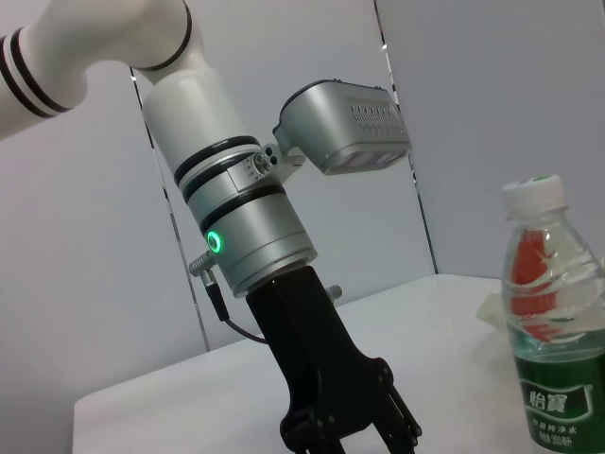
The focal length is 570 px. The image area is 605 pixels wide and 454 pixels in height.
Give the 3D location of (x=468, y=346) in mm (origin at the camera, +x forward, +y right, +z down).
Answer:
(610, 169, 125)

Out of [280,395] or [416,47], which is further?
[416,47]

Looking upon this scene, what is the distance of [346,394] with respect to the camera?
0.342 metres

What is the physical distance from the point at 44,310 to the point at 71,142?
0.238m

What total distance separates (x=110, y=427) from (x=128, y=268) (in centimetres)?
26.0

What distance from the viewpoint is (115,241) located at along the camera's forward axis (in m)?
0.831

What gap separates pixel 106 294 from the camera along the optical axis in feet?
2.716

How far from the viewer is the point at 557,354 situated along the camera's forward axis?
1.007ft

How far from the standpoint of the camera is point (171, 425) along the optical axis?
1.963 ft

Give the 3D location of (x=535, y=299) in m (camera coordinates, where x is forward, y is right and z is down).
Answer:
(0.311, 0.122, 0.038)

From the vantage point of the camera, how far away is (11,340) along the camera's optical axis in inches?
31.02

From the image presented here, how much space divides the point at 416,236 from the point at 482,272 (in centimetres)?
14.0

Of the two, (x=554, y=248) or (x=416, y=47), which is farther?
(x=416, y=47)

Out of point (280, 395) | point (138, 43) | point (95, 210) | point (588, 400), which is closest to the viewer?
point (588, 400)

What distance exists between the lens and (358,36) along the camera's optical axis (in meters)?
0.944

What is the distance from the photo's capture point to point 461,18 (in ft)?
2.556

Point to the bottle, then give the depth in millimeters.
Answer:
(552, 322), 307 millimeters

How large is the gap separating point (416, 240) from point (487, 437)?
1.919 ft
